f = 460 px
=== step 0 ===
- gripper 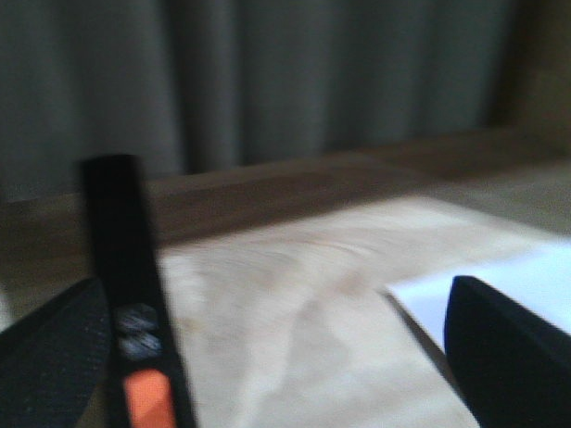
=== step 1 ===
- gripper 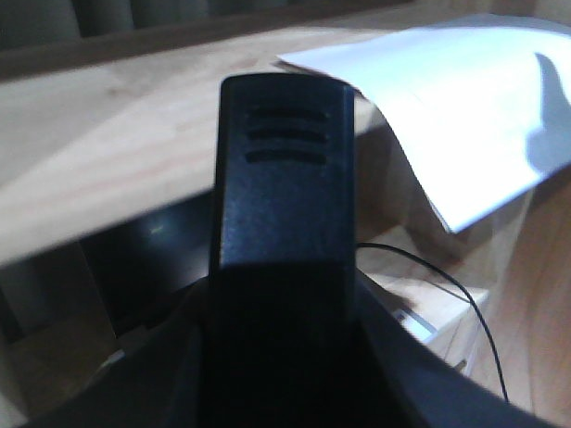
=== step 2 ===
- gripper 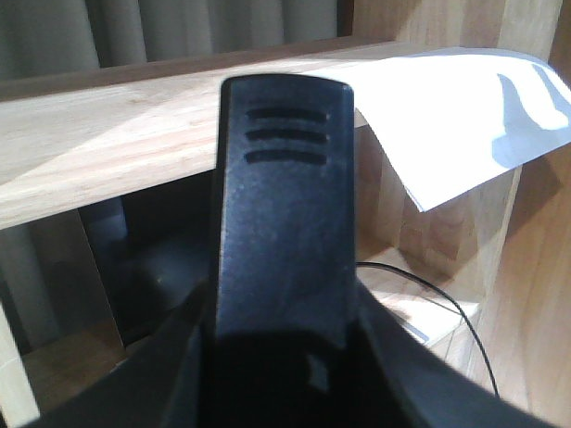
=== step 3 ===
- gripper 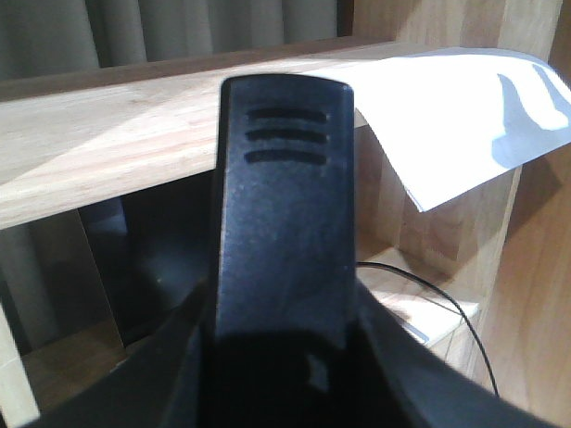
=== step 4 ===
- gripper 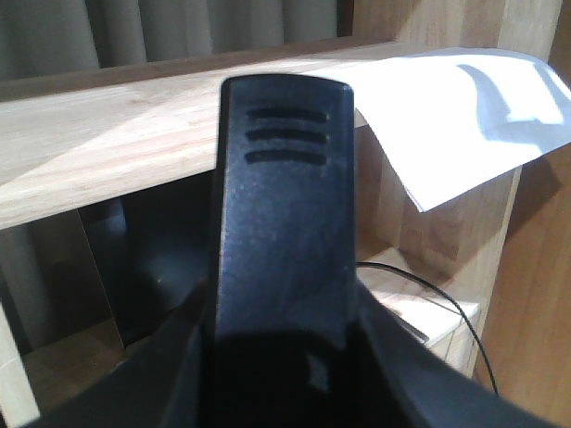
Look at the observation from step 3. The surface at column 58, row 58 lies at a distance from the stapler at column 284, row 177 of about 0.581 meters.
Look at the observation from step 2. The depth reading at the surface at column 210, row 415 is 0.093 meters.
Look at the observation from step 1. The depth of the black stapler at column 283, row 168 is 0.097 meters.
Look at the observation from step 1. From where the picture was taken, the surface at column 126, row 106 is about 0.306 meters away.
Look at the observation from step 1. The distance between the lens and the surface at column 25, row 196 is 0.217 meters.
